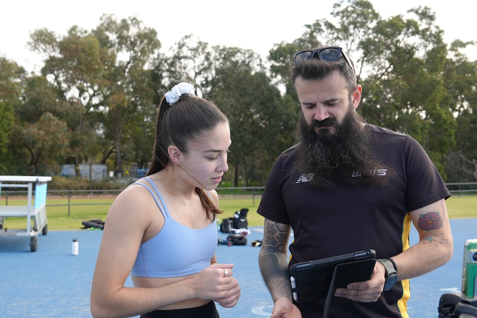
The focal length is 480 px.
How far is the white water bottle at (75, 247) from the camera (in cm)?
1007.8
